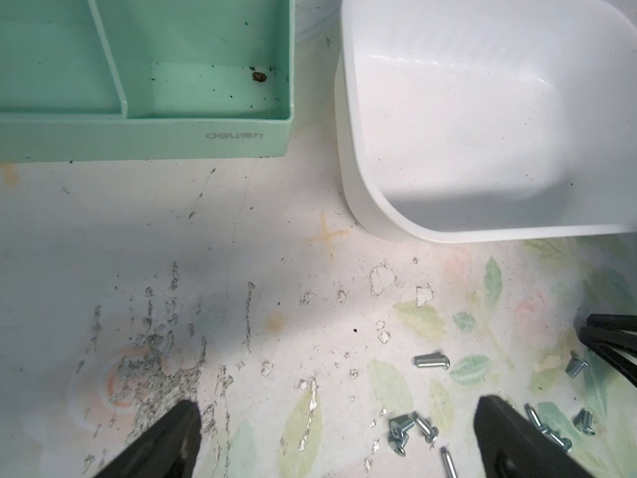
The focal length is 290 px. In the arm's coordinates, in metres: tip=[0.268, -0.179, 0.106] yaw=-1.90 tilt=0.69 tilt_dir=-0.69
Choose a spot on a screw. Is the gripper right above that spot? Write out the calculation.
Screw: at (432, 360)
Where the gripper would land: (297, 345)
Gap right in the image ≈ 0.095 m
Gap up in the image ≈ -0.013 m
Image right, in the arm's axes = (cos(yaw), sin(yaw)) = (cos(-1.90), sin(-1.90)) = (-0.323, -0.946)
Image up, in the arm's axes = (-sin(yaw), cos(yaw)) = (0.946, -0.323)
Move = gap right × image right + gap up × image up = 0.095 × (-0.323, -0.946) + (-0.013) × (0.946, -0.323) = (-0.043, -0.086) m
Goal = tip + move = (0.268, -0.179) + (-0.043, -0.086) = (0.225, -0.265) m
Distance to move = √((-0.043)² + (-0.086)²) = 0.096 m
Lined up (within 0.02 m)? 0.096 ≥ 0.02, so no
